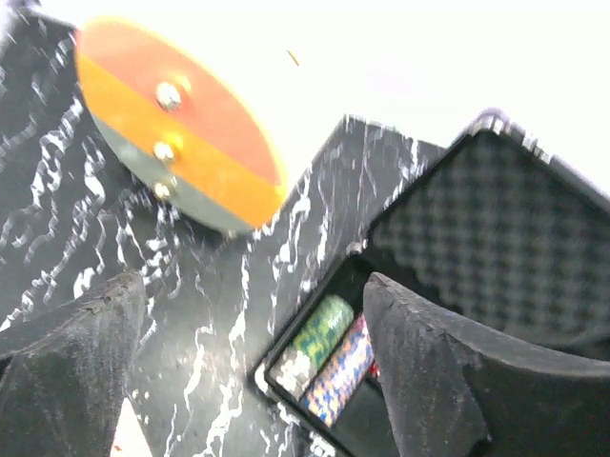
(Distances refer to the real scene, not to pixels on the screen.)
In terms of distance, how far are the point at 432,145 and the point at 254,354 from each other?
0.43 metres

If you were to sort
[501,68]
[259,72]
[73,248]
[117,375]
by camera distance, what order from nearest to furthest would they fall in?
[117,375] < [259,72] < [73,248] < [501,68]

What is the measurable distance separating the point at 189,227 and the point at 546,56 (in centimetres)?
50.5

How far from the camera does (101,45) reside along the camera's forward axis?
0.31 meters

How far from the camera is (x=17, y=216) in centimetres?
42.4

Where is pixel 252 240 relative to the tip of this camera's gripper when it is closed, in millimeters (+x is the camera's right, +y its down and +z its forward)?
(-48, -4, 360)

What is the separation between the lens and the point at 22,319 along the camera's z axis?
38.9 centimetres

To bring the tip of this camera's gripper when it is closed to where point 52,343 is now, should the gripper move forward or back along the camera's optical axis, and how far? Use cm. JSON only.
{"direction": "back", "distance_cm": 6.9}

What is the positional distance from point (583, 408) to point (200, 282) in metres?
0.44

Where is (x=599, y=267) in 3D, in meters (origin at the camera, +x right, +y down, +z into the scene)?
(0.271, 0.036, 0.409)

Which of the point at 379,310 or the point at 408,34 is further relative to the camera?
the point at 408,34

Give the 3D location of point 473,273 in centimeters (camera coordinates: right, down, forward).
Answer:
(18.5, 5.1, 47.9)

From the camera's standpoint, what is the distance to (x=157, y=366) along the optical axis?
1.367 ft

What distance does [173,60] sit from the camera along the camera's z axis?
0.949ft

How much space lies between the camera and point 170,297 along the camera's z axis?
0.45 m

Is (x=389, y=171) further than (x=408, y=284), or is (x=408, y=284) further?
(x=389, y=171)

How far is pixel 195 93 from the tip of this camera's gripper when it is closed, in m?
0.21

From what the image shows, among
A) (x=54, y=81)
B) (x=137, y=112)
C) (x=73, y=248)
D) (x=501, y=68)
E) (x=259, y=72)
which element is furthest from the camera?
(x=501, y=68)

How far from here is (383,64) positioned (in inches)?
23.61

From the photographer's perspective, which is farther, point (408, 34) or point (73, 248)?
point (408, 34)

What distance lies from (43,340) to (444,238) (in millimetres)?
444

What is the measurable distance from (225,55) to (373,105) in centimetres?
41.1

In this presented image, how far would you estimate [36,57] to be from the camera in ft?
1.66

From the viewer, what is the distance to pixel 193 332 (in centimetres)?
44.2

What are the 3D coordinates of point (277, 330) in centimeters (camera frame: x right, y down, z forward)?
(-3.2, 11.8, 47.5)

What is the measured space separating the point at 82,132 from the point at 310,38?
0.32 meters

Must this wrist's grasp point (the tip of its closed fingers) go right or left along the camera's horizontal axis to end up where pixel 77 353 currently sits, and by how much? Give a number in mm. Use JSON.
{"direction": "left", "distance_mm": 34}
